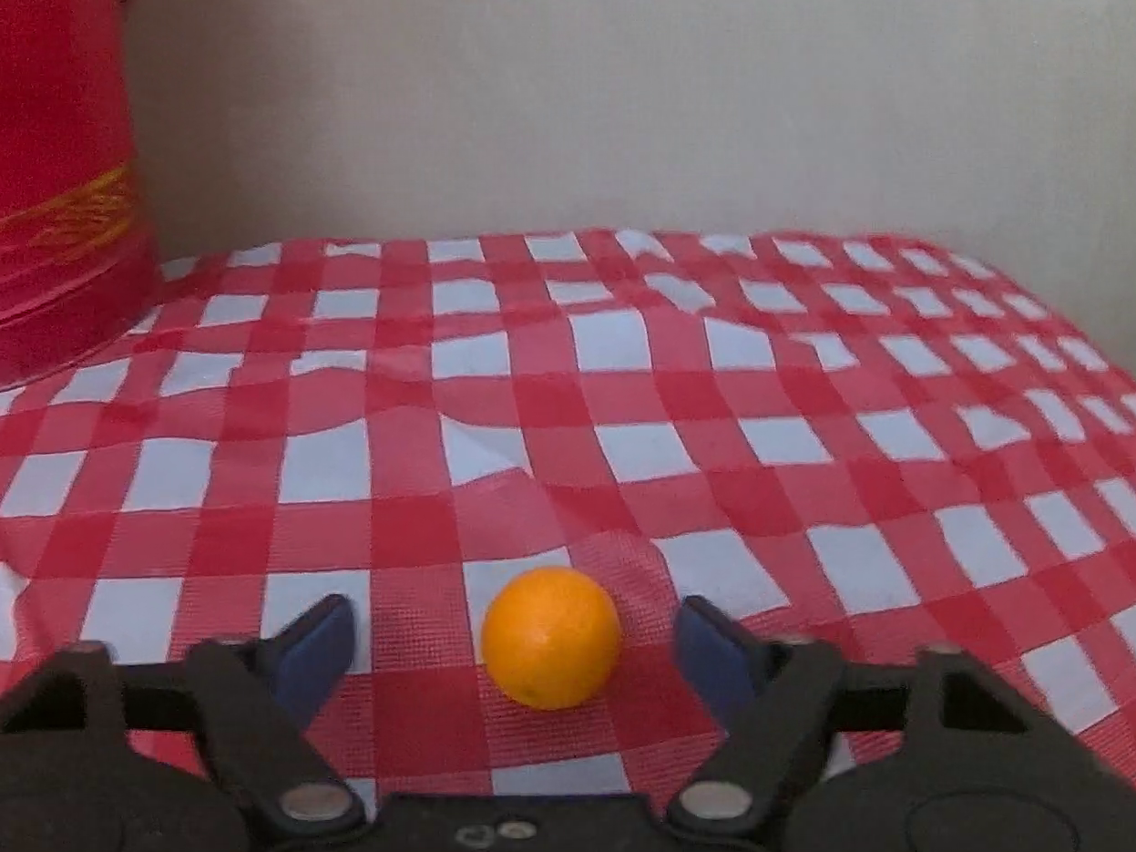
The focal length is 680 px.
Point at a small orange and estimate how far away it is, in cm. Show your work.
Position in the image: (553, 632)
Edges: (551, 568), (551, 709)
Apparent size = 709 - 568 = 141 px
Real size ≈ 3.2 cm
Distance from the camera = focal length * real size / apparent size = 680 * 3.2 / 141 = 15.4 cm
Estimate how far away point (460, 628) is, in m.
0.173
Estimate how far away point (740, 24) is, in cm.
34.2
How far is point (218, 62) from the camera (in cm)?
31.5
